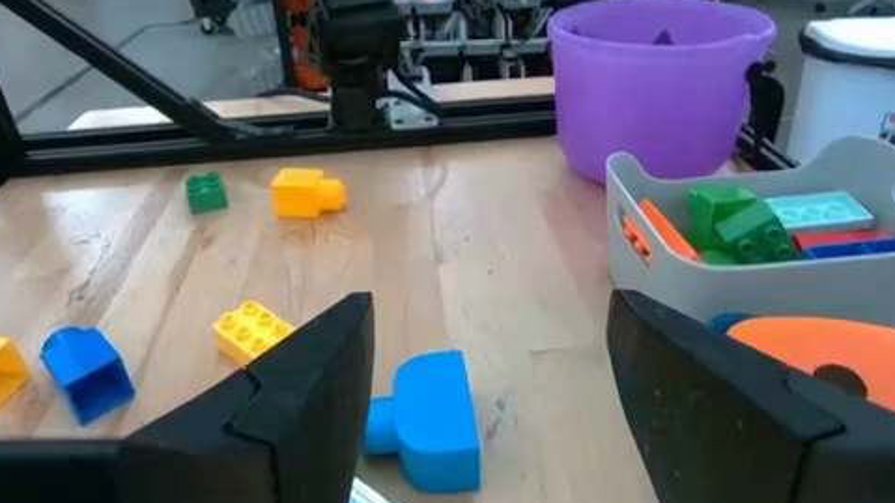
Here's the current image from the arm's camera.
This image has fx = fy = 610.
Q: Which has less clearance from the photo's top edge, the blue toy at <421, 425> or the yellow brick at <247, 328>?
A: the yellow brick
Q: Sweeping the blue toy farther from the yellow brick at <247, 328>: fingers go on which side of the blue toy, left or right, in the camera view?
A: left
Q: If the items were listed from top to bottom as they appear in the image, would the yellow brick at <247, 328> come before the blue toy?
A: yes
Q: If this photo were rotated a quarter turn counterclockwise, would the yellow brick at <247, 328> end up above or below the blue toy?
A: below
